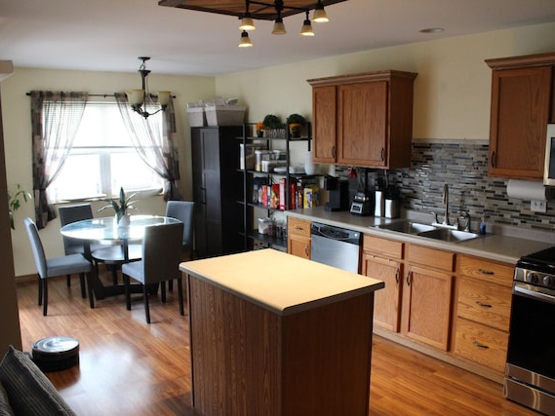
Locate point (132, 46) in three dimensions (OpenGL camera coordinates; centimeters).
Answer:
(-123, 136, -435)

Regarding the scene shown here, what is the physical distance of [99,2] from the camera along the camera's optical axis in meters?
2.87

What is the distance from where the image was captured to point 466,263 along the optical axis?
3.54 metres

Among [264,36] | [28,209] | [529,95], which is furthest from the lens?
[28,209]

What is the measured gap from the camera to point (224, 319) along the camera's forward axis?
109 inches

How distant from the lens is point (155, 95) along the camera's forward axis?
650 centimetres

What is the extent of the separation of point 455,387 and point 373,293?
1.28m

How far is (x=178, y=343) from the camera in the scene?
4.19 metres

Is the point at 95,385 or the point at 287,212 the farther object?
the point at 287,212

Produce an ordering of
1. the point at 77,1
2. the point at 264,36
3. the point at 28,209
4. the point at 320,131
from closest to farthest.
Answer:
the point at 77,1, the point at 264,36, the point at 320,131, the point at 28,209

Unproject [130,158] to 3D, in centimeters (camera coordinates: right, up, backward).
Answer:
(-185, 62, -647)

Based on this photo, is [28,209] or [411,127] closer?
[411,127]

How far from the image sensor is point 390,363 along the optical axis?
3821mm

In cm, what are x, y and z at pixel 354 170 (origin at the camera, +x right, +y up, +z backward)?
(74, 36, -493)

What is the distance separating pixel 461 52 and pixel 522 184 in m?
1.17

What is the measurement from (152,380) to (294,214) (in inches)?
81.4

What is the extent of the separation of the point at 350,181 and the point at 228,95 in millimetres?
2544

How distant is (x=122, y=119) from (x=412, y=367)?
4.47 metres

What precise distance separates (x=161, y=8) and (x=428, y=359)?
3061 millimetres

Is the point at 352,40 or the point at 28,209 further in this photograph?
the point at 28,209

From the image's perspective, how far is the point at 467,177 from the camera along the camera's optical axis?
4076 millimetres

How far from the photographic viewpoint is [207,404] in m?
3.03

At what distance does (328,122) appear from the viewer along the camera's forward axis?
481 cm
